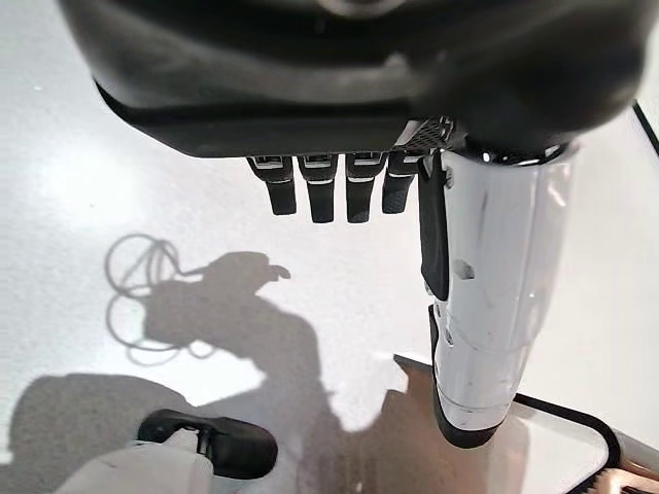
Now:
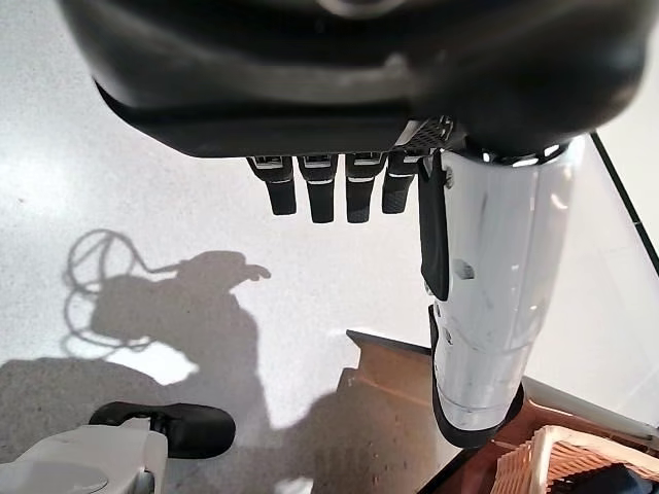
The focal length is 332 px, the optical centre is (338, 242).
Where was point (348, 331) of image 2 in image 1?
[396, 356]
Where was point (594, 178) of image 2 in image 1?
out of view
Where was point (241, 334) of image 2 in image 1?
[287, 351]
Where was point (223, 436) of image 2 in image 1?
[266, 457]
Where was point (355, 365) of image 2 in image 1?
[399, 389]
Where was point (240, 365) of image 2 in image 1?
[285, 383]
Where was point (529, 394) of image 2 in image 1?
[626, 453]
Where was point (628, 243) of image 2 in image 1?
out of view
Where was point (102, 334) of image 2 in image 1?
[156, 341]
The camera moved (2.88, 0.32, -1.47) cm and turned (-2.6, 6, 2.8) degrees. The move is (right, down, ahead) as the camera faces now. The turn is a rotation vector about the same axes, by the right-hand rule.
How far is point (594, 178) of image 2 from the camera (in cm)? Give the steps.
In image 1: out of view, so can't triangulate
Estimated depth ≈ 126.8 cm
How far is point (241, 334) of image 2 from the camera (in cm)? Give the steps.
In image 1: (287, 351)
Lens distortion: small
Corrected for the turn = (287, 351) rotated by (2.6, -6, -2.8) degrees = (257, 340)
Parallax in x = 257 - 241 = 16 px
Pixels from centre = 257 - 338 = -81 px
Depth = (focal length × move right - pixels from centre × move ahead) / parallax = (332 × 2.88 - (-81) × (-1.47)) / 16 = (956.16 - 119.07) / 16 = 837.09 / 16 = 52.3 cm
